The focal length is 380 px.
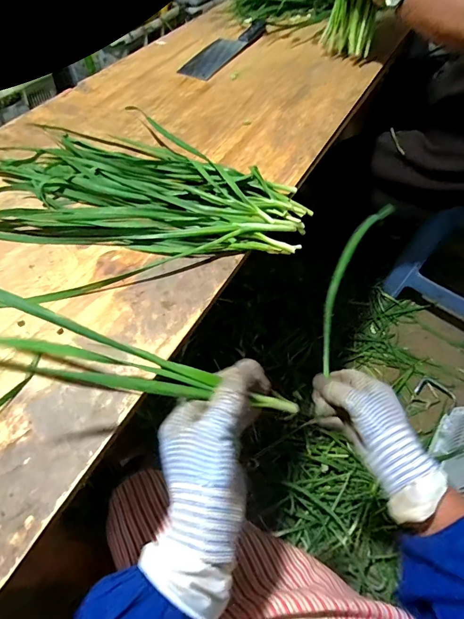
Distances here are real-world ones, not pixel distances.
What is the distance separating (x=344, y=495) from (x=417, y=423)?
28.8 centimetres

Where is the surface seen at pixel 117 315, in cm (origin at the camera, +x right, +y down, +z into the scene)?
(-11.4, 0.6, 37.7)

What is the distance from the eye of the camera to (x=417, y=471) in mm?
358

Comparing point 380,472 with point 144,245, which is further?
point 144,245

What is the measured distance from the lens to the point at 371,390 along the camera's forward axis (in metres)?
0.420

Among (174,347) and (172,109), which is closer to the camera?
(174,347)

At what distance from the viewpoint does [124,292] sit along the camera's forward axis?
396 mm

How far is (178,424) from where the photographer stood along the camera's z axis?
0.980 ft

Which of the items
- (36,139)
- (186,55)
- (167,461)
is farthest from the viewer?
(186,55)

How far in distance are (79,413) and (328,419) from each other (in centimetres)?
26.7

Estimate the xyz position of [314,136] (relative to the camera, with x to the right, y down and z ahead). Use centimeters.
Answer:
(12.8, -27.0, 58.9)

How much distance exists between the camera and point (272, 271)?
113.9 cm

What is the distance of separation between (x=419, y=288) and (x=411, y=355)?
19.3 centimetres

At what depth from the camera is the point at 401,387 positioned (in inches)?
39.11

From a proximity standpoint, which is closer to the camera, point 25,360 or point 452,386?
point 25,360

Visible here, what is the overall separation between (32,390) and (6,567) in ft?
0.424

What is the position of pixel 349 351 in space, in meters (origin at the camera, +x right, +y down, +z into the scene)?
(0.327, 0.117, 1.049)

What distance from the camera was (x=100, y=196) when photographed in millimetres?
475

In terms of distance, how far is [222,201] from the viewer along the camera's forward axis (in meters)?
0.457

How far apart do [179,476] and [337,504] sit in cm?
65.0

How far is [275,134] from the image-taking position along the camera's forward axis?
58.8 cm

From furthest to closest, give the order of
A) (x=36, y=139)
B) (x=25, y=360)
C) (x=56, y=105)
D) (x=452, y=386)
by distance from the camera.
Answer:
(x=452, y=386) > (x=56, y=105) > (x=36, y=139) > (x=25, y=360)

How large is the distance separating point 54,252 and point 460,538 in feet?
1.618
